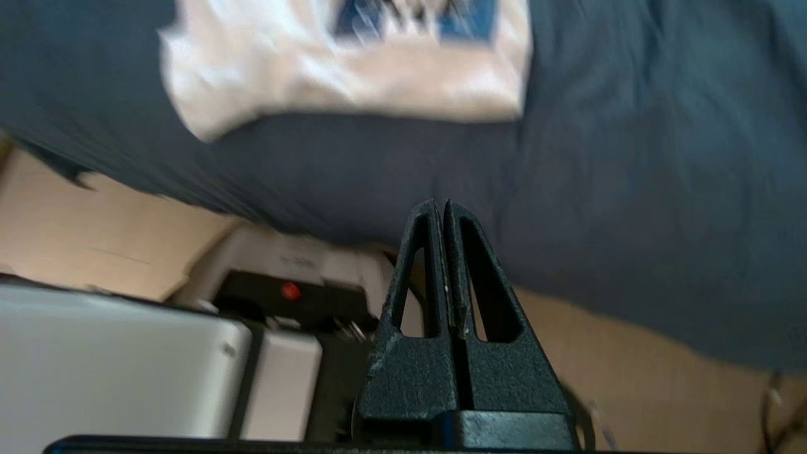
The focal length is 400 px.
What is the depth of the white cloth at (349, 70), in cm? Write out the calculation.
Actual span: about 34.7 cm
Edge pixels: (161, 70), (527, 70)
Span in pixels = 527 - 161 = 366 px
Depth = focal length * actual span / span in pixels = 400 * 34.7 / 366 = 37.9 cm
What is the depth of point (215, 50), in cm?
37.5
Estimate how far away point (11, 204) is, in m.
1.246
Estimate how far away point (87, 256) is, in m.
1.151
